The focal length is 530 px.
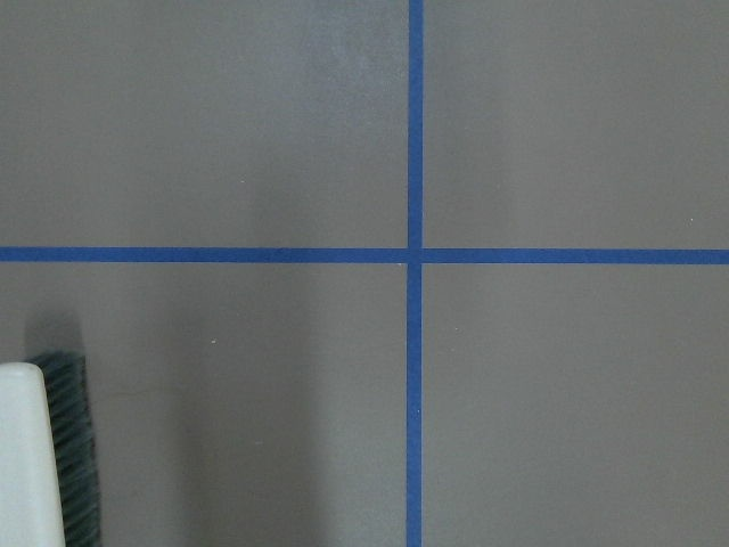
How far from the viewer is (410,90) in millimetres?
354

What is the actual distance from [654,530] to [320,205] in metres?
0.310

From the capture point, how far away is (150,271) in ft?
1.147

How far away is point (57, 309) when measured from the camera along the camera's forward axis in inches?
13.71

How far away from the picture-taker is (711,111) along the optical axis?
356mm

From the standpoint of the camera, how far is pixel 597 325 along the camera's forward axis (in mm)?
351

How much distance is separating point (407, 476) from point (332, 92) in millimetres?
260

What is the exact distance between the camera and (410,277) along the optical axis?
351mm

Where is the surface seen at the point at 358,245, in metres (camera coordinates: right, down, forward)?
(-0.005, -0.018, 0.351)

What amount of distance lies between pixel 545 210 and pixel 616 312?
83 mm

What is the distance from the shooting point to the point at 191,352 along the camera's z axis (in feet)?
1.144

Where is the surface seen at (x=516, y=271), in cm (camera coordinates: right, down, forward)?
(10.1, 0.0, 35.2)

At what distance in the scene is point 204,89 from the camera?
0.353m

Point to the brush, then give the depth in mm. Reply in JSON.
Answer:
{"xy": [29, 456], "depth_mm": 296}

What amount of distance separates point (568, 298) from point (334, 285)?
157mm
